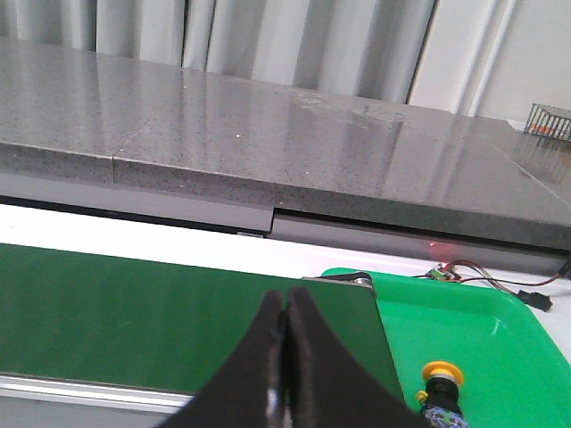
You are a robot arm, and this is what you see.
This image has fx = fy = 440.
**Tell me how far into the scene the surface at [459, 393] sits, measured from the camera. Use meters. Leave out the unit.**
0.44

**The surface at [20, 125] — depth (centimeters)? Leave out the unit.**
61

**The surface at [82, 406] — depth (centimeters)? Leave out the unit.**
32

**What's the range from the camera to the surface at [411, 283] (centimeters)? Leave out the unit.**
55

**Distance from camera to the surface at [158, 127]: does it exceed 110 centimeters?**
Nope.

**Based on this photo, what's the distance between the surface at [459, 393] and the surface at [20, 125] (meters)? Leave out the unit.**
0.64

